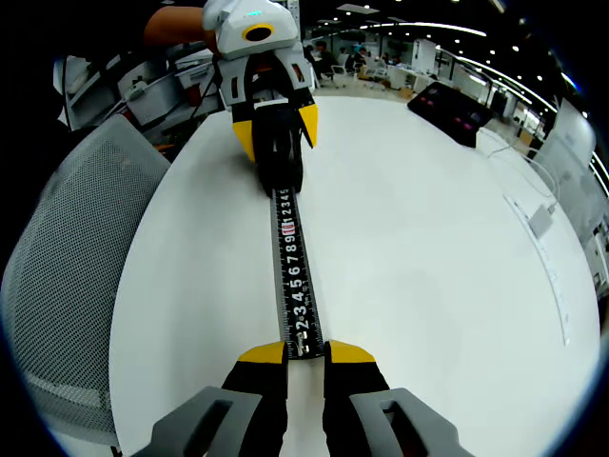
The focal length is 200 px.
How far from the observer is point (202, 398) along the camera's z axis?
45 mm

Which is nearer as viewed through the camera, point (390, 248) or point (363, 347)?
point (363, 347)

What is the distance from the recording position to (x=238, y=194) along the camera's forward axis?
215 millimetres

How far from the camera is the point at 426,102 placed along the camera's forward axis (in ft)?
1.254

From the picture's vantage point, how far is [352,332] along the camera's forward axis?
127mm

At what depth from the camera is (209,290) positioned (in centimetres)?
14.9

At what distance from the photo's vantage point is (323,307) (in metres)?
0.139

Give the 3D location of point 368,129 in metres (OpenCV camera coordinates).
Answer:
(0.113, -0.208, 0.316)

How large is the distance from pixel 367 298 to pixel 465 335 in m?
0.095

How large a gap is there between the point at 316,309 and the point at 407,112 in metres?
0.535

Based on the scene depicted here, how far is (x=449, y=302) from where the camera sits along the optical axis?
5.17 inches

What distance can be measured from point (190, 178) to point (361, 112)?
0.375 meters

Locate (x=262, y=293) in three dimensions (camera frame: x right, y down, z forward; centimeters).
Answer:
(-3.4, 3.9, 14.7)

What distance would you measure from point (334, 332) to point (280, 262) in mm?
66

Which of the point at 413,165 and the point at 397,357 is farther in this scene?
the point at 413,165

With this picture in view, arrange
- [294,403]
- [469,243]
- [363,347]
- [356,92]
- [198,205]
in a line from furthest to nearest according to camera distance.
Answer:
[356,92], [198,205], [469,243], [363,347], [294,403]

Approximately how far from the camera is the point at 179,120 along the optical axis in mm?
820

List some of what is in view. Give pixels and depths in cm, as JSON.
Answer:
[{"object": "blade", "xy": [290, 268], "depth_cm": 15.0}]
